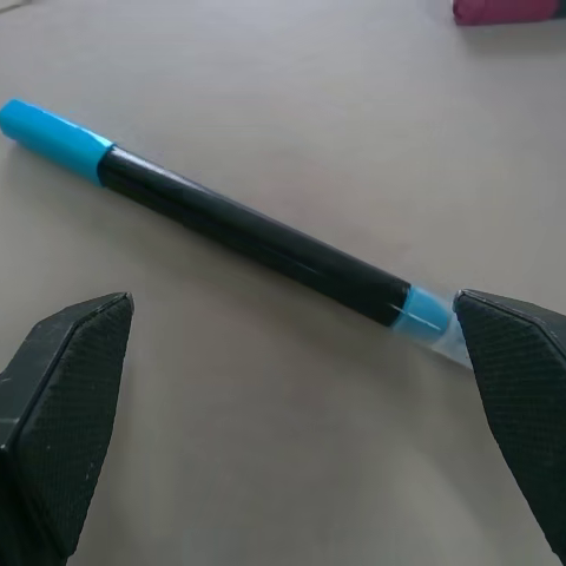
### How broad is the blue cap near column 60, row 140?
11 millimeters

